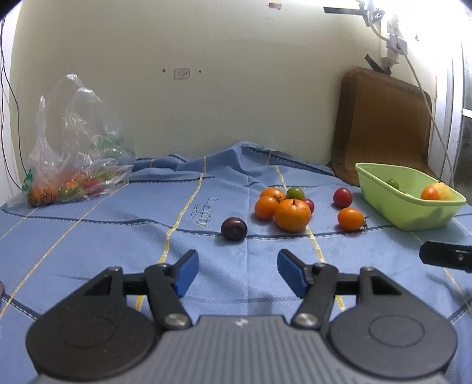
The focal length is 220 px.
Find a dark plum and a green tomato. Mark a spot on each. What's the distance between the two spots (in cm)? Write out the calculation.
Dark plum: pixel (233, 227), depth ≈ 22.4 cm
Green tomato: pixel (294, 192), depth ≈ 29.9 cm
Gap in the image plane ≈ 9.0 cm
Depth gap = 29.9 − 22.4 = 7.5 cm
Total distance = √(gap in the image plane² + depth gap²) = √(9.0² + 7.5²) = 11.7 cm
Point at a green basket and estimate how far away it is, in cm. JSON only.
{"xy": [409, 212], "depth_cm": 22.0}
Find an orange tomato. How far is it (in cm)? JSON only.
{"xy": [351, 219], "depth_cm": 23.7}
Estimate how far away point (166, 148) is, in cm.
45.7
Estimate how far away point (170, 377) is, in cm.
3.6
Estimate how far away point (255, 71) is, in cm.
40.0
